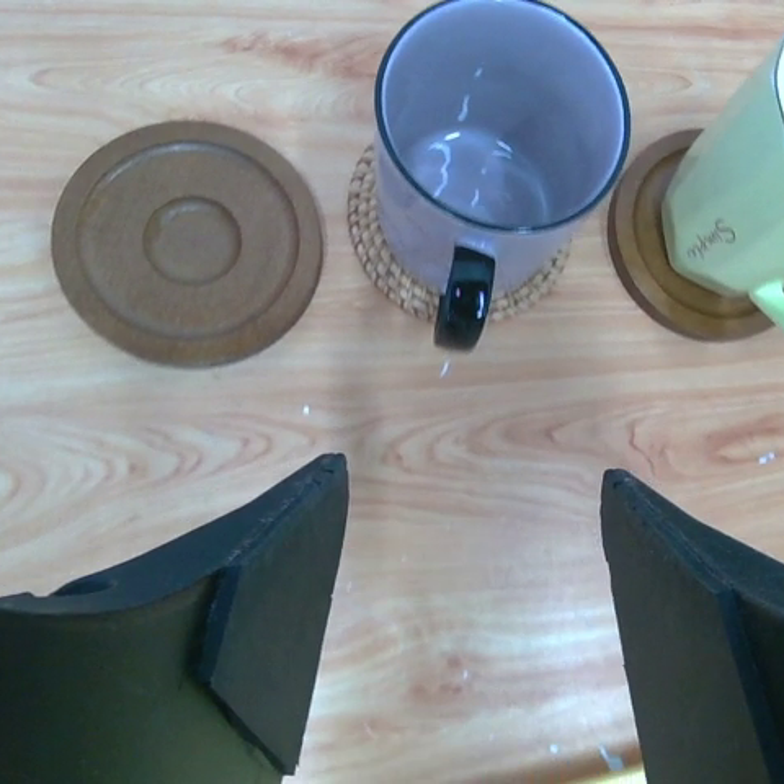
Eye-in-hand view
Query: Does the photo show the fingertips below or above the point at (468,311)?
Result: below
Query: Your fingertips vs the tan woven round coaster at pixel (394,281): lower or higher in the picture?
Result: lower
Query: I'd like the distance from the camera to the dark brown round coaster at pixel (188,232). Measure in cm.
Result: 27.6
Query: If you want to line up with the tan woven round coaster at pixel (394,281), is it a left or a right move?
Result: left
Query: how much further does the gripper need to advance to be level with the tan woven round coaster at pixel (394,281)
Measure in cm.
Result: 14.5
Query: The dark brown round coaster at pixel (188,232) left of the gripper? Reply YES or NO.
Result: YES
